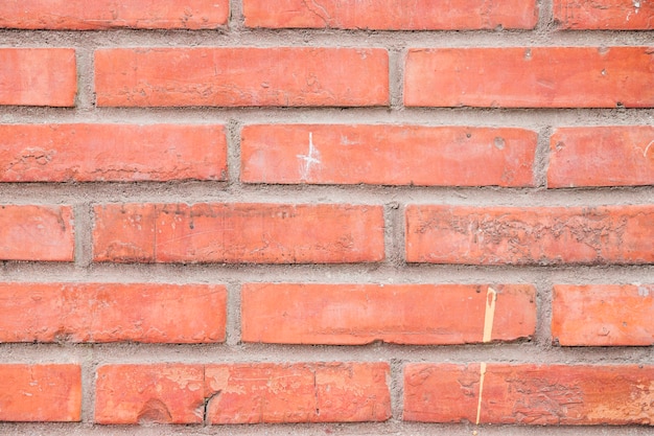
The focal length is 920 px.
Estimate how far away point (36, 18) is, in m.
0.76
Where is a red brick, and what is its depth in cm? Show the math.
Position in the image: (389, 156)
Edges: (241, 153), (533, 156)
Apparent size = √((533 - 241)² + (156 - 153)²) = 292 px
Real size ≈ 24.0 cm
Depth = focal length · real size / apparent size = 920 · 24.0 / 292 = 75.6 cm
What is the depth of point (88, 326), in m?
0.76
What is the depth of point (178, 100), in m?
0.76
